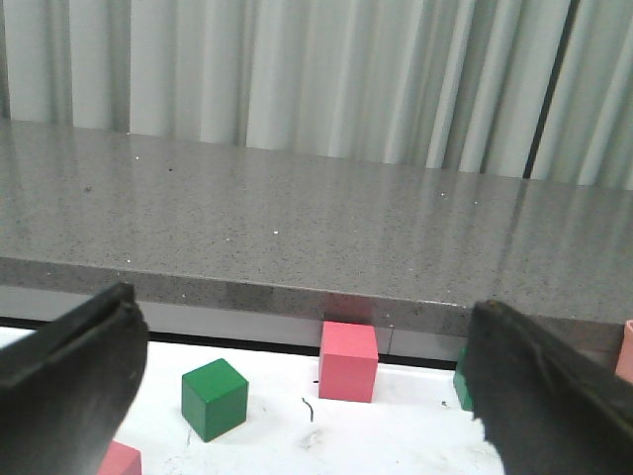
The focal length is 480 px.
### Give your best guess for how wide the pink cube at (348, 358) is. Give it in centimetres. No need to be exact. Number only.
6

